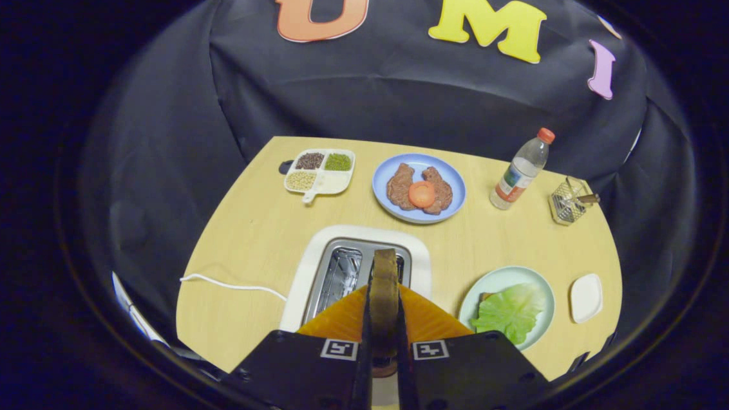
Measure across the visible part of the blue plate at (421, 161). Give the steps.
Real size: about 20.8 cm
Opposite edges: (373, 188), (465, 188)
Size in the image = 465 - 373 = 92 px
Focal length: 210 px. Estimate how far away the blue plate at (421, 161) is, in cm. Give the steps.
Depth = focal length * real size / size in the image = 210 * 20.8 / 92 = 47.5 cm
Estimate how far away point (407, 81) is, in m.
0.512
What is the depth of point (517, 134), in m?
0.602
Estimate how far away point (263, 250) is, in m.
0.324
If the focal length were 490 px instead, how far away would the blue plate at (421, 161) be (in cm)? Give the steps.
Depth = focal length * real size / size in the image = 490 * 20.8 / 92 = 110.8 cm
